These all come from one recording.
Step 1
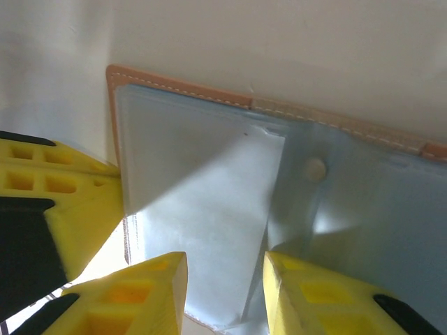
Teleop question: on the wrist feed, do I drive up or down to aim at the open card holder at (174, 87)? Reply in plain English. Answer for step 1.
Up from the camera's view.
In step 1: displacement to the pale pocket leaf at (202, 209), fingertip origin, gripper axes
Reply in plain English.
You'd move 9 mm to the left, 13 mm up and 15 mm forward.
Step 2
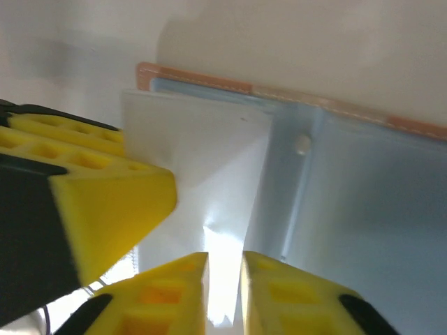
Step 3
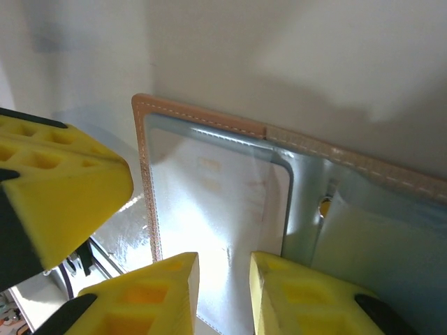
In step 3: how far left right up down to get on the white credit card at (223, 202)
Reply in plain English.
Move 1 mm to the left and 18 mm up to align with the white credit card at (223, 202).
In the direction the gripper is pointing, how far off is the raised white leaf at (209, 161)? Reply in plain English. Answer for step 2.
Around 20 mm to go.
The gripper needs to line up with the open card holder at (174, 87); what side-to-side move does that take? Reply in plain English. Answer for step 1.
17 mm to the left to line up with the open card holder at (174, 87).
